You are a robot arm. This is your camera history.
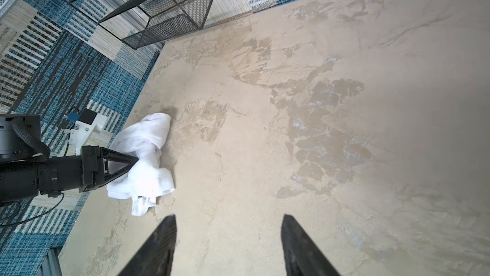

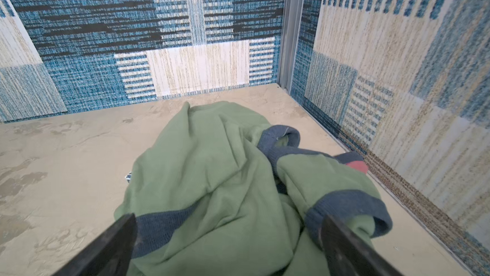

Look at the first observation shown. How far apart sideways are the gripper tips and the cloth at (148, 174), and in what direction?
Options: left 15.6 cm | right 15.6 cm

left 15.6 cm

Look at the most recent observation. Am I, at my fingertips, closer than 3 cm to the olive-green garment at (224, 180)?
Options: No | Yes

No

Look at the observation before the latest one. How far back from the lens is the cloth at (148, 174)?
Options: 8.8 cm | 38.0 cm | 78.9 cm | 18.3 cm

38.0 cm

